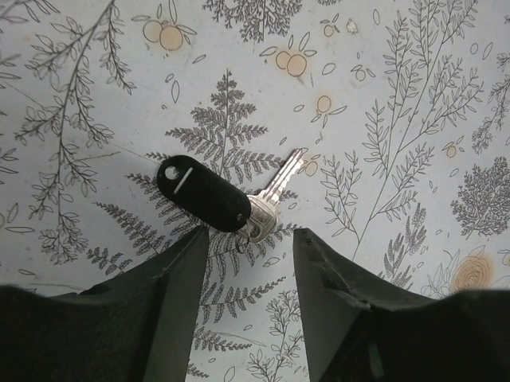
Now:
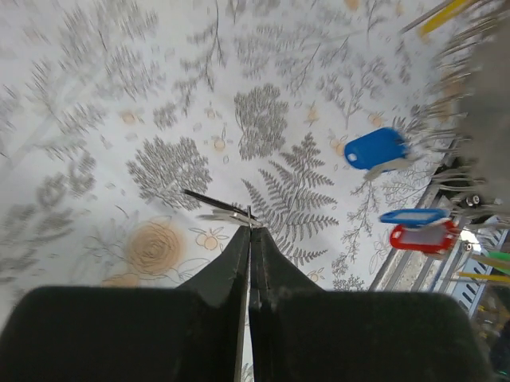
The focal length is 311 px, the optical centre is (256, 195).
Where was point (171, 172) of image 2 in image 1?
[486, 200]
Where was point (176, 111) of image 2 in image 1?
[491, 128]
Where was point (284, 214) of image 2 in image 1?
out of view
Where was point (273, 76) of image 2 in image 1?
out of view
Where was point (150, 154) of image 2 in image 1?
[469, 187]
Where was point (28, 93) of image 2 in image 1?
[365, 154]
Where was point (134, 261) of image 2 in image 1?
hidden
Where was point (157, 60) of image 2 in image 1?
[476, 64]
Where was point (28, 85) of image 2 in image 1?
[364, 144]
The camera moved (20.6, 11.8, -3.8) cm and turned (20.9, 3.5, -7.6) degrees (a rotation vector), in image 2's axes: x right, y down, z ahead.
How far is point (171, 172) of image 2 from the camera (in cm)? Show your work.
Match in image 1: (486, 200)
Lens distortion: small
With the camera's turn undone = (486, 200) rotated by (-20.9, -3.5, 7.6) degrees = (467, 348)
Shift in x = 467 − 171 = 296 px
Pixels from centre = 467 − 256 = 211 px
Depth = (focal length × move right − pixels from centre × move ahead) / shift = (311 × 20.6 − 211 × (-3.8)) / 296 = (6406.6 − (-801.8)) / 296 = 7208.4 / 296 = 24.4 cm
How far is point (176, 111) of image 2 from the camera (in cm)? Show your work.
Match in image 1: (491, 128)
Lens distortion: small
With the camera's turn undone = (491, 128) rotated by (-20.9, -3.5, 7.6) degrees = (463, 272)
Shift in x = 463 − 176 = 287 px
Pixels from centre = 463 − 256 = 207 px
Depth = (focal length × move right − pixels from centre × move ahead) / shift = (311 × 20.6 − 207 × (-3.8)) / 287 = (6406.6 − (-786.6)) / 287 = 7193.2 / 287 = 25.1 cm
